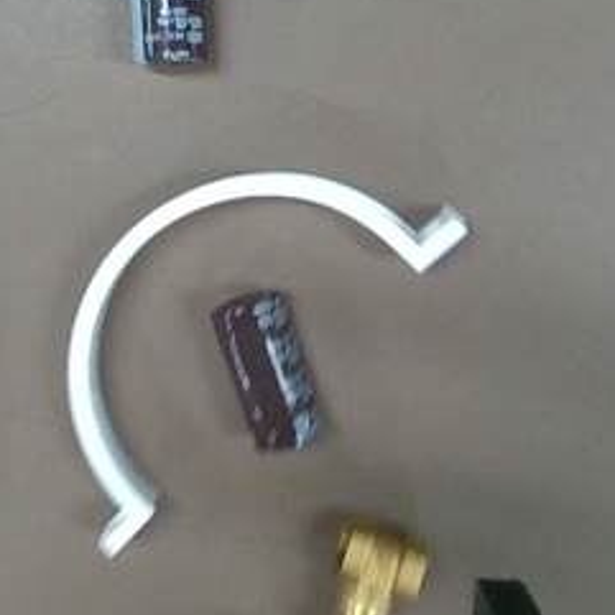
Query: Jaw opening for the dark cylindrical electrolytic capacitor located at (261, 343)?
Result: Approximately 2.9 cm.
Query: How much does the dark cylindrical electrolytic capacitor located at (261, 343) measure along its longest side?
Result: Approximately 6.4 cm.
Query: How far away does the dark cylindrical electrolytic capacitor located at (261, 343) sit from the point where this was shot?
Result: Approximately 39.7 cm.
